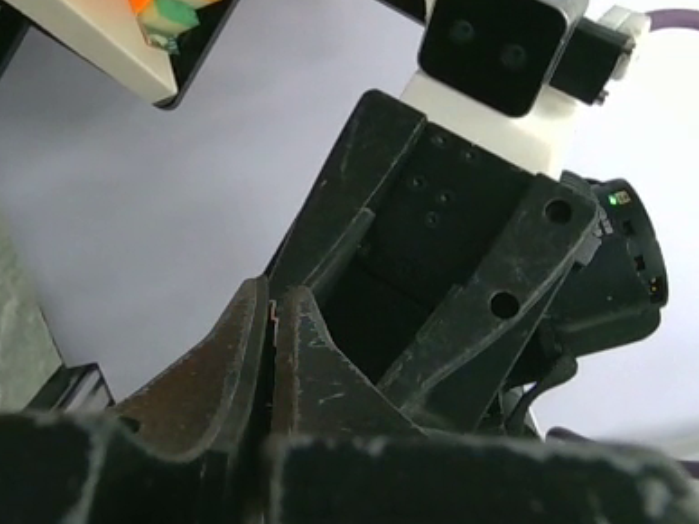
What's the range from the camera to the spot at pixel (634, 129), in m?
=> It's 0.689 m away.
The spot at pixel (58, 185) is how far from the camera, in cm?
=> It's roughly 68.5 cm from the lens.
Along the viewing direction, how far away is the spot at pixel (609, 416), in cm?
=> Depth: 81.1 cm.
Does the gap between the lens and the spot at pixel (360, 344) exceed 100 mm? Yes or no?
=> yes
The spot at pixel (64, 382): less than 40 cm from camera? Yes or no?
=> no
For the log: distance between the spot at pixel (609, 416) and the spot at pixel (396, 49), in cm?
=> They're about 47.0 cm apart.
